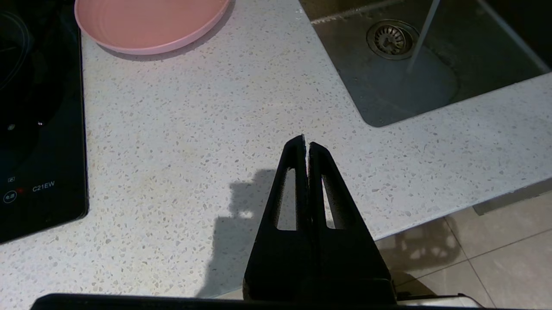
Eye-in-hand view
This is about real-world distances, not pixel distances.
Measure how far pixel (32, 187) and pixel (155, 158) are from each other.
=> About 0.121 m
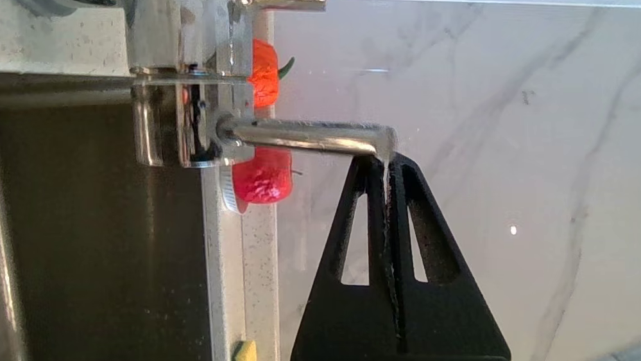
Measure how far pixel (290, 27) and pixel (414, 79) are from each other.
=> About 0.187 m
